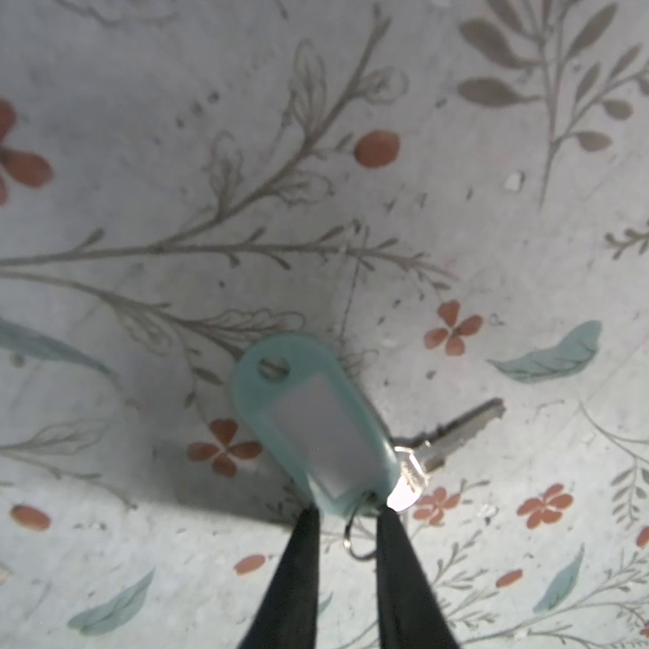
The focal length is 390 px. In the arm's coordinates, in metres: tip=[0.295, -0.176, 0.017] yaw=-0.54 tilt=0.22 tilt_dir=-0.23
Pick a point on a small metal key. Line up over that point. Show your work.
Small metal key: pixel (425, 451)
Where the gripper would land: (338, 519)
Error right in the image ≈ 0.022 m
Error up in the image ≈ 0.016 m
Image right, in the arm's axes = (cos(yaw), sin(yaw)) = (cos(-0.54), sin(-0.54)) = (0.858, -0.514)
Image up, in the arm's axes = (-sin(yaw), cos(yaw)) = (0.514, 0.858)
Move = error right × image right + error up × image up = 0.022 × (0.858, -0.514) + 0.016 × (0.514, 0.858) = (0.027, 0.002) m
New position = tip + move = (0.295, -0.176) + (0.027, 0.002) = (0.322, -0.174) m
Length of the move = √(0.027² + 0.002²) = 0.027 m
Lined up already (within 0.02 m)? 0.027 ≥ 0.02, so no
